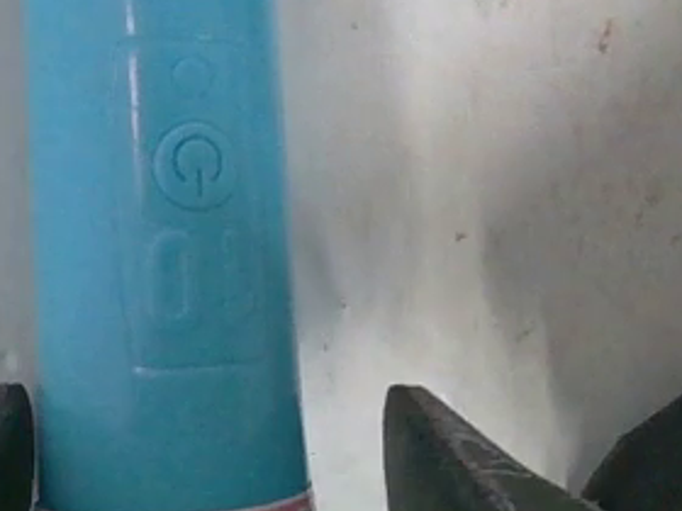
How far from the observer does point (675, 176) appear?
186 millimetres

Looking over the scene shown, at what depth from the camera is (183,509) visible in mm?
115

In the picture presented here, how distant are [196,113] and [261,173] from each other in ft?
0.036

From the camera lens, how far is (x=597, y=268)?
180 mm

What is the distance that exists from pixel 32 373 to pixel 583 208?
9.3cm

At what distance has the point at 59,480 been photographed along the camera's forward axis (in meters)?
0.118

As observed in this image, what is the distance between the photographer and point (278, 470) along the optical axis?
122mm

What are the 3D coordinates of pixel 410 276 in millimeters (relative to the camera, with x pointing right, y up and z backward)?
(10, -3, -169)

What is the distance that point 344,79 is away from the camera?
0.541ft

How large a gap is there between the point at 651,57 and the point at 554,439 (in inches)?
2.61

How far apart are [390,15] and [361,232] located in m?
0.034

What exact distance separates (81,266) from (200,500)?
3.0 cm

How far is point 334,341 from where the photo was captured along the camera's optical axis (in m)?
0.164

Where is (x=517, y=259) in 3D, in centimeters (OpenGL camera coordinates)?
(2.8, -0.1, -17.5)

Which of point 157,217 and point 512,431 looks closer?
point 157,217

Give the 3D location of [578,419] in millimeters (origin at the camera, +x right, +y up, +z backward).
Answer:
(39, -28, -179)

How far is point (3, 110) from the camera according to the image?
147mm

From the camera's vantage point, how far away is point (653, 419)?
0.487ft
